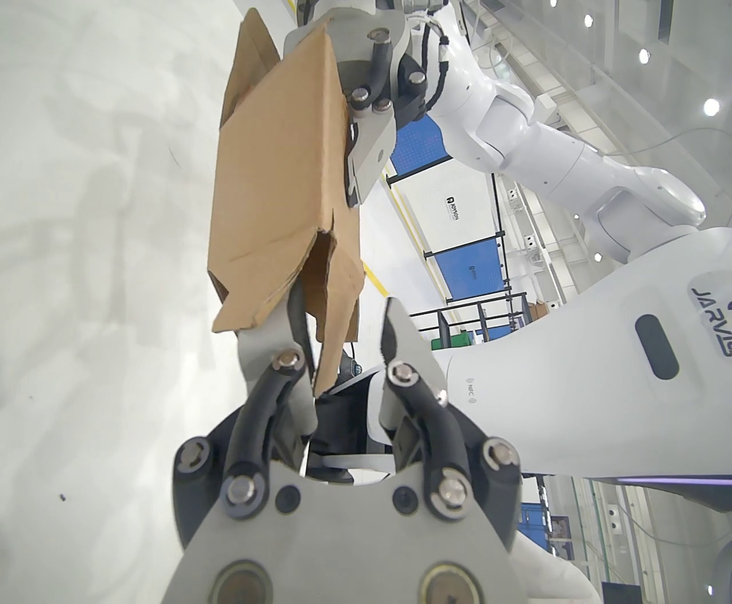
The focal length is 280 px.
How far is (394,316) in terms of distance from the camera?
0.114 metres

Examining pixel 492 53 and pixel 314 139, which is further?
pixel 492 53

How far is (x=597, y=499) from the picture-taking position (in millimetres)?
3847

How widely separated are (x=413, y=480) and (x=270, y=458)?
35 mm

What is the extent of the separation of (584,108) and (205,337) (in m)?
6.177

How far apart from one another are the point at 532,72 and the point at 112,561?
22.085 feet

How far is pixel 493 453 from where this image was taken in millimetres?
69

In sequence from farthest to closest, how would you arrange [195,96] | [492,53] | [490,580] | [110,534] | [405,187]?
[492,53] > [405,187] > [195,96] > [110,534] > [490,580]

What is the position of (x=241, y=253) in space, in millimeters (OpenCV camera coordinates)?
(-46, -23, 116)

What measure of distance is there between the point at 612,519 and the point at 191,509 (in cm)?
624.8

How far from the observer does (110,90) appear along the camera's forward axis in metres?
0.217

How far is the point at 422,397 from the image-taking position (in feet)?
0.270

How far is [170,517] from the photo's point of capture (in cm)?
19.8

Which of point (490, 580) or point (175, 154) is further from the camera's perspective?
point (175, 154)

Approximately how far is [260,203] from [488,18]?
720.8cm

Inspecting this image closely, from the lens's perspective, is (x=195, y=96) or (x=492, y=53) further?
(x=492, y=53)

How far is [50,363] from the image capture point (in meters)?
0.158

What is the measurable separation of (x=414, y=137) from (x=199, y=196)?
324.4 cm

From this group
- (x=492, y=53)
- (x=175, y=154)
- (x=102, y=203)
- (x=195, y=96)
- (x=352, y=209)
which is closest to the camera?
(x=352, y=209)

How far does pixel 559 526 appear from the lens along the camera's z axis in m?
3.982

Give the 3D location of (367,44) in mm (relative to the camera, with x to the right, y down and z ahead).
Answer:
(9, -135, 134)

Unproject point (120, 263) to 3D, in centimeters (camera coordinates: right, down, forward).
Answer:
(-18.0, -3.4, 20.7)

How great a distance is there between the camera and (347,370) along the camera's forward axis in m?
0.928
